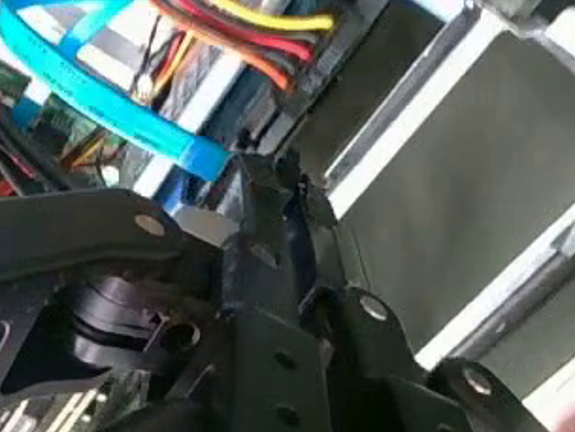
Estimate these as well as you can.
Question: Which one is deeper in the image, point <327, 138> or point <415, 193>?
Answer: Point <415, 193>.

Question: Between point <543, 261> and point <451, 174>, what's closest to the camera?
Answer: Point <543, 261>.

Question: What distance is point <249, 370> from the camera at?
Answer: 0.085 m.

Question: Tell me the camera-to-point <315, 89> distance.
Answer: 0.164 m.

